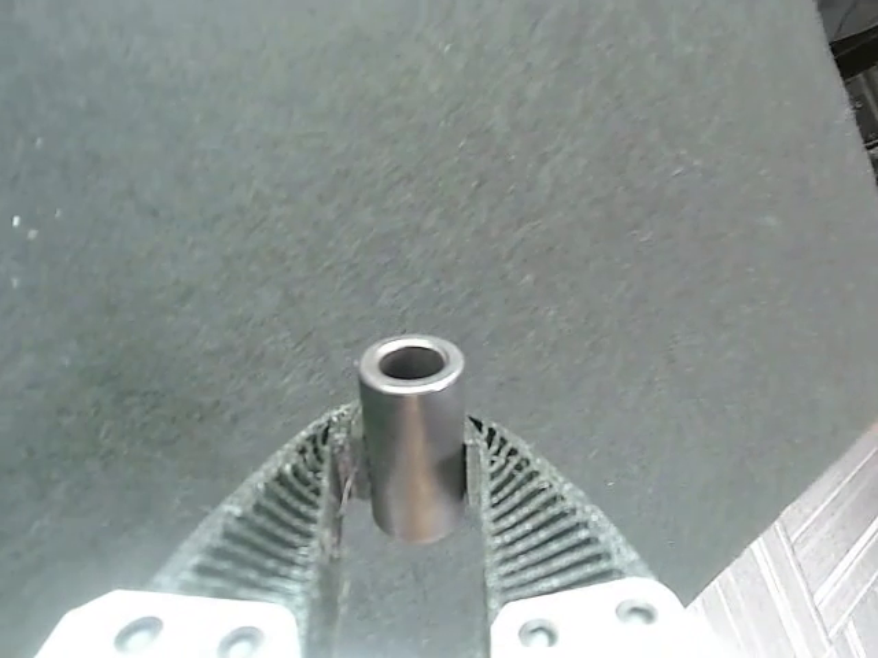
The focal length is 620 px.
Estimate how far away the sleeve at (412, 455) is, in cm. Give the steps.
Actual size ≈ 4.0 cm
Edges: (410, 335), (415, 542)
Apparent size = √((415 − 410)² + (542 − 335)²) = 207 px
Distance = focal length × actual size / apparent size = 620 × 4.0 / 207 = 12.0 cm
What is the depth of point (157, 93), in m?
0.17
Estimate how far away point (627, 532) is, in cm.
22.7
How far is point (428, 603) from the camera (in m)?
0.18
